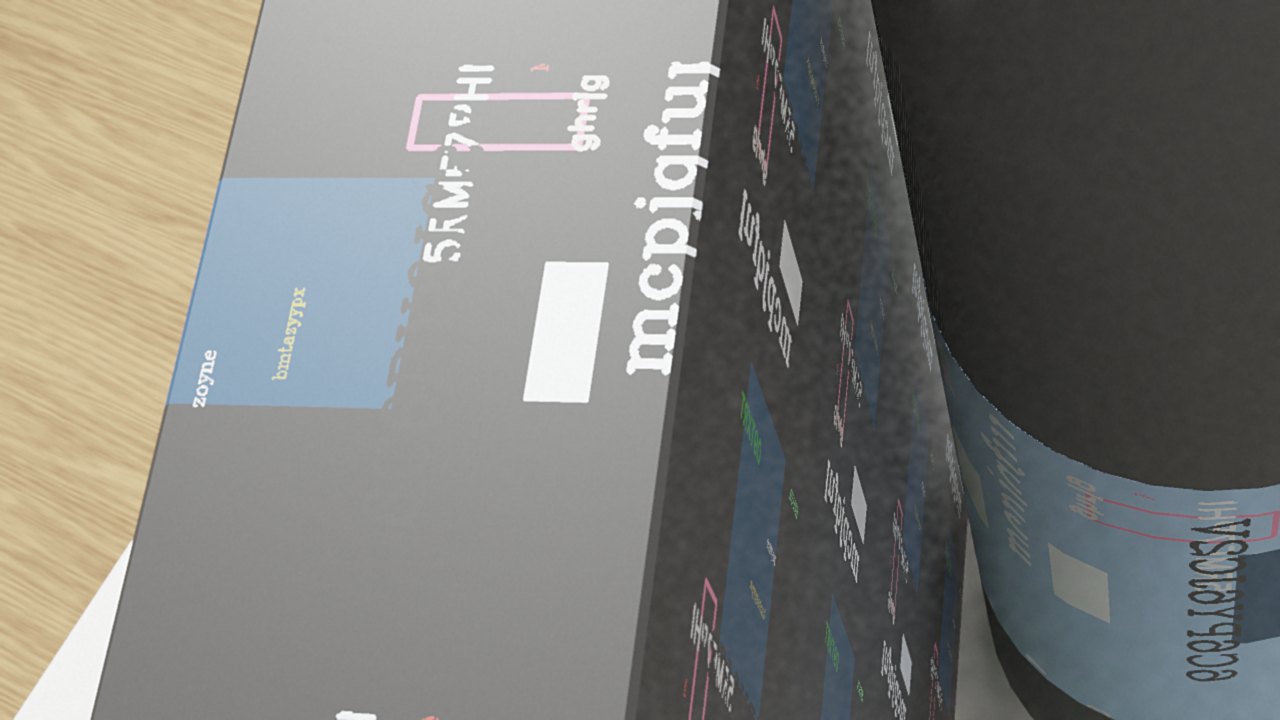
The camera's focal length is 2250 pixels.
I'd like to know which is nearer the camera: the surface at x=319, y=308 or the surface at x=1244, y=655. The surface at x=319, y=308
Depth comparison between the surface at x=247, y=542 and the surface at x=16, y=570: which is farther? The surface at x=16, y=570
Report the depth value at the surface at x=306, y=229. 22.7 cm
